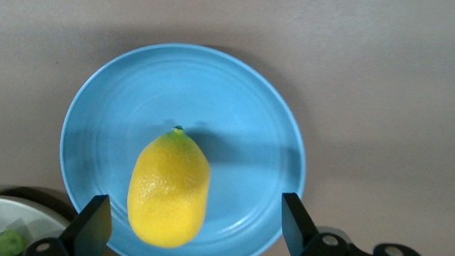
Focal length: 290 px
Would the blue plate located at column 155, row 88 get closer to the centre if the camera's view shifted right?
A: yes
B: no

B

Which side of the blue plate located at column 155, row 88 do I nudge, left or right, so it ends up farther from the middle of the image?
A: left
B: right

B

